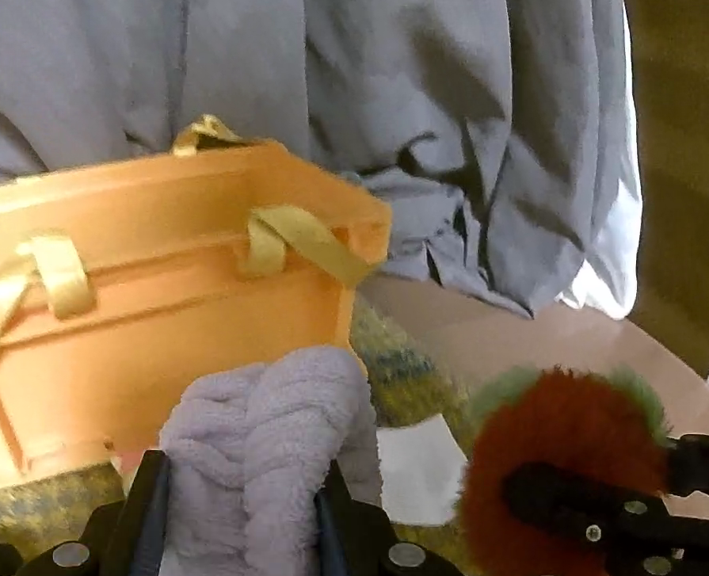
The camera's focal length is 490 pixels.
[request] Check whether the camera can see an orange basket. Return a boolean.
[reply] true
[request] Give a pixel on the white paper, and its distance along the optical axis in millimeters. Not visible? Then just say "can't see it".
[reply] column 418, row 476, 285 mm
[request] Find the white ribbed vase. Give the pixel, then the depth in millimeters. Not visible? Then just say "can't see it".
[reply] can't see it
